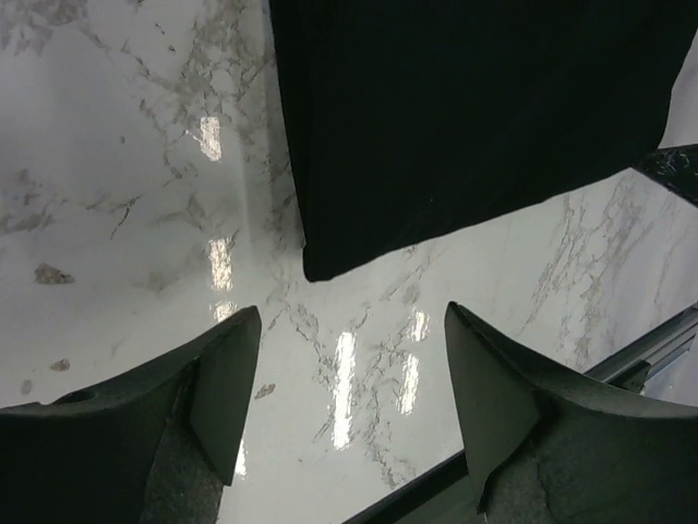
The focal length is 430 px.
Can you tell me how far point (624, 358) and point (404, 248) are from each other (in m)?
0.442

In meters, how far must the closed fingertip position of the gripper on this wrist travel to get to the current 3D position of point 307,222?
0.042

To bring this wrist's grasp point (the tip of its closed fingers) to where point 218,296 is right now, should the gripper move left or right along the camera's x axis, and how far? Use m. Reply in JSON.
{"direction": "left", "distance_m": 0.053}

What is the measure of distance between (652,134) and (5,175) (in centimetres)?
33.7

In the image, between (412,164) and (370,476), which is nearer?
(412,164)

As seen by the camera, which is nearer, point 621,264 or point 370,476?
point 370,476

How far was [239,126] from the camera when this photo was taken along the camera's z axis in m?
0.151

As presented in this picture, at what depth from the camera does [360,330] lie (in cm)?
22.6

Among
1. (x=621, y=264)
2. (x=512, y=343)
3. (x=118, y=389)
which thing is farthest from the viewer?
(x=621, y=264)

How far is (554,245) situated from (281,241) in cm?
22.3

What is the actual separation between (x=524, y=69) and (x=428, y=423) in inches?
9.11

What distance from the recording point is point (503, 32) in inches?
7.35

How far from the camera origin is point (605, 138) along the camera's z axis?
25.0 cm

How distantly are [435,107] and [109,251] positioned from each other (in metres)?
0.136

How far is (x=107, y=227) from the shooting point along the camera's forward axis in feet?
0.454

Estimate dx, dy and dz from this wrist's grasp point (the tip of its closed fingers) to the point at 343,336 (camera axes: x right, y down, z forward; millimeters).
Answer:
(-4, 19, 71)

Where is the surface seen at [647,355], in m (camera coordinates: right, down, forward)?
(0.393, 0.123, 0.568)

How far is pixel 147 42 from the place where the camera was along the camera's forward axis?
126 mm

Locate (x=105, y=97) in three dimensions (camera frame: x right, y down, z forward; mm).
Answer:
(-74, -49, 125)

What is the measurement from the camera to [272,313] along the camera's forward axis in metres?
0.189

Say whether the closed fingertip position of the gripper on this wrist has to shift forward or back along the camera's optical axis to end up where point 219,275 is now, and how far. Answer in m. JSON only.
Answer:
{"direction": "forward", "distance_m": 0.019}

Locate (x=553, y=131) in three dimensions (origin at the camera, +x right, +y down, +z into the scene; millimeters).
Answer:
(107, -71, 228)

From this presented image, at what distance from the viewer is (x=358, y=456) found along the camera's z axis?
26.9cm

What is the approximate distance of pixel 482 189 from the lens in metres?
0.216

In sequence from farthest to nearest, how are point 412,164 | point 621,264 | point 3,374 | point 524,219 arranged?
point 621,264 → point 524,219 → point 412,164 → point 3,374

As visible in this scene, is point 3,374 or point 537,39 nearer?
point 3,374

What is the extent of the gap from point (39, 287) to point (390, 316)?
0.522 ft
